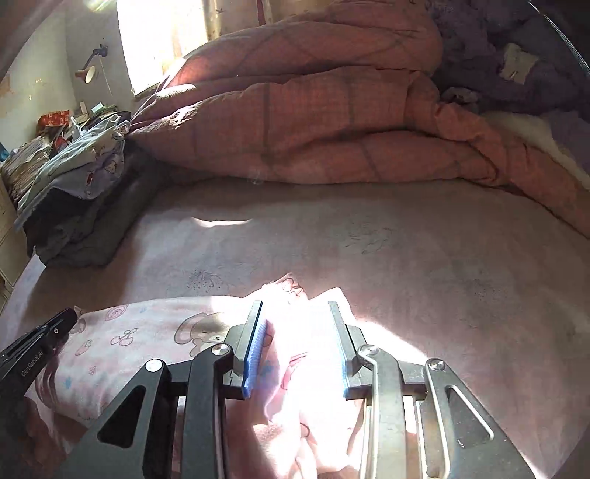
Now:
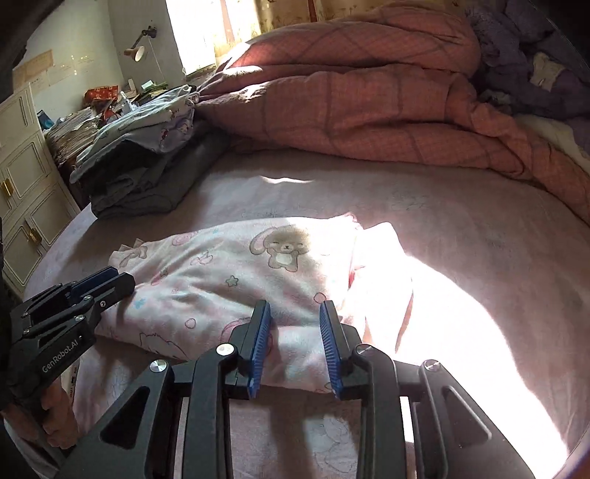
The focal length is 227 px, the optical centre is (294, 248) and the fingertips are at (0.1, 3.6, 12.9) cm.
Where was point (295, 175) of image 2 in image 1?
[231, 214]
